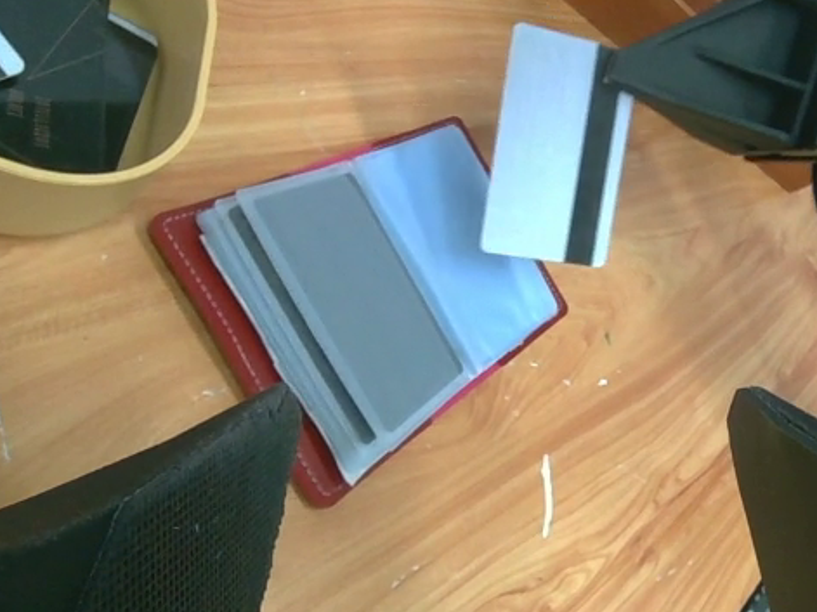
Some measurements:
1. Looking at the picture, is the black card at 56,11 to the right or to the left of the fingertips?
left
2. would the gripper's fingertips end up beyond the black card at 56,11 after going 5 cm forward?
No
